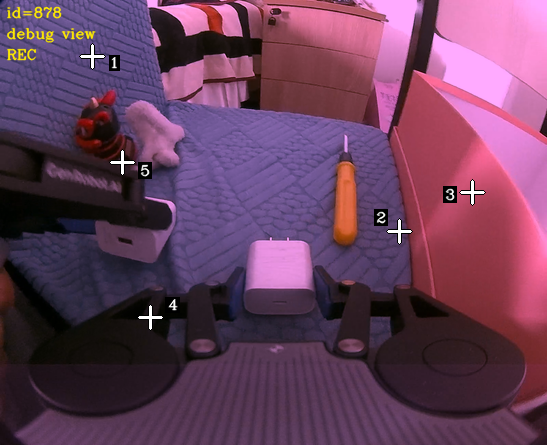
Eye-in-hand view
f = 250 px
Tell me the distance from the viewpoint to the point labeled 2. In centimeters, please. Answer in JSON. {"result_cm": 21}
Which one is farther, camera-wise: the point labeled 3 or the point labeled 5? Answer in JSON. {"result": "point labeled 5"}
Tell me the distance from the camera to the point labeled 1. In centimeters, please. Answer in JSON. {"result_cm": 21}
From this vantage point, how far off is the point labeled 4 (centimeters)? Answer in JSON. {"result_cm": 7}
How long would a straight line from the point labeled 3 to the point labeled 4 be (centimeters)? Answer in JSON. {"result_cm": 17}
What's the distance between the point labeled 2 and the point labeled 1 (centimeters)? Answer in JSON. {"result_cm": 41}
